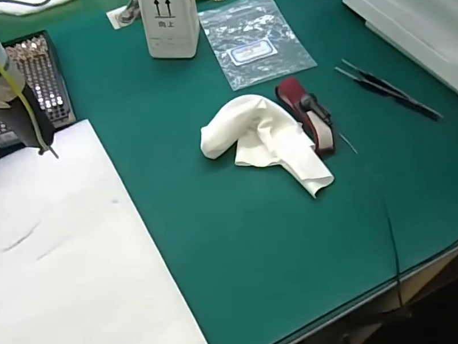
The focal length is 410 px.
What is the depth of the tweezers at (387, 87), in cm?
41.0
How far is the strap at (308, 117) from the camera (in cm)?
39.5
